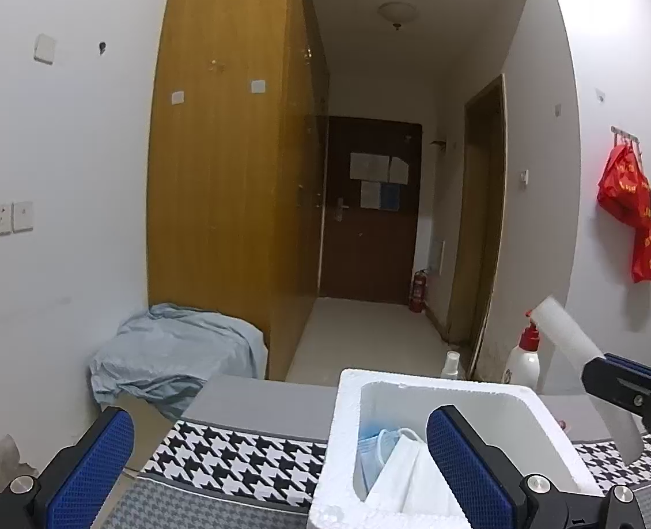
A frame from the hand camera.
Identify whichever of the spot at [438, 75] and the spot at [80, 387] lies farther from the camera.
The spot at [438, 75], it's more distant.
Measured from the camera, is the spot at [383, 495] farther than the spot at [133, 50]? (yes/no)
No
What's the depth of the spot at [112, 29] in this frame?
It's about 96.1 centimeters away.
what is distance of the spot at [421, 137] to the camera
Somewhere near 374.0 centimeters.
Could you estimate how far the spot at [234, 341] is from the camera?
Around 129.7 centimeters.
